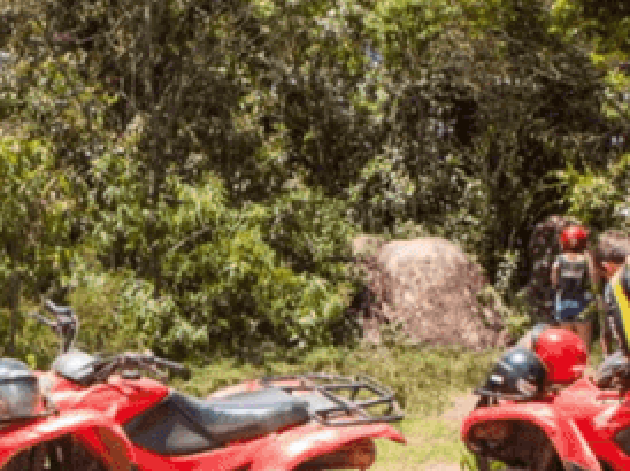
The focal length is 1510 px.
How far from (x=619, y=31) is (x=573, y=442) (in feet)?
28.5

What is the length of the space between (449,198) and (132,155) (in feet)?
17.6

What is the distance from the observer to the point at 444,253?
1959cm

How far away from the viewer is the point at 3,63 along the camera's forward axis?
63.5ft

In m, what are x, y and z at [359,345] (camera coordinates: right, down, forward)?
(0.52, 1.31, 18.21)

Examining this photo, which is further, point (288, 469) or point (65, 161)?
point (65, 161)

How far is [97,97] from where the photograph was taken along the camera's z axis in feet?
62.7

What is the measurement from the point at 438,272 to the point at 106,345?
664 cm

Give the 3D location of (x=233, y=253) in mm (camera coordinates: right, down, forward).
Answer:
(-948, 213, 17586)

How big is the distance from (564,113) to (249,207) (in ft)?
19.0

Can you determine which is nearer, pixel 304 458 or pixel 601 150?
pixel 304 458

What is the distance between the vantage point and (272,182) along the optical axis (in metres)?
20.4

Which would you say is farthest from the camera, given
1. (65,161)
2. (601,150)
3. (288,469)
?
(601,150)

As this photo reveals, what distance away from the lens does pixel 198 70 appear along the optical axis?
20122 millimetres

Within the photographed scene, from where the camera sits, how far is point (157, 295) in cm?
1754

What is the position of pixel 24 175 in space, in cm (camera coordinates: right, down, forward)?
(-230, -47, 1187)

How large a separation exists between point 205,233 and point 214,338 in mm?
1264

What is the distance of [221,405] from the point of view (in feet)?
23.2

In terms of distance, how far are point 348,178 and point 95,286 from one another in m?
8.06

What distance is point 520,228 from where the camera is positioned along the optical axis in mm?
21957

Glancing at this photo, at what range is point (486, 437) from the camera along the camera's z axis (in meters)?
7.38

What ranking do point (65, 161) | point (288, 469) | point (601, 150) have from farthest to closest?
point (601, 150) > point (65, 161) > point (288, 469)

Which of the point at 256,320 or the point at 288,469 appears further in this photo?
the point at 256,320
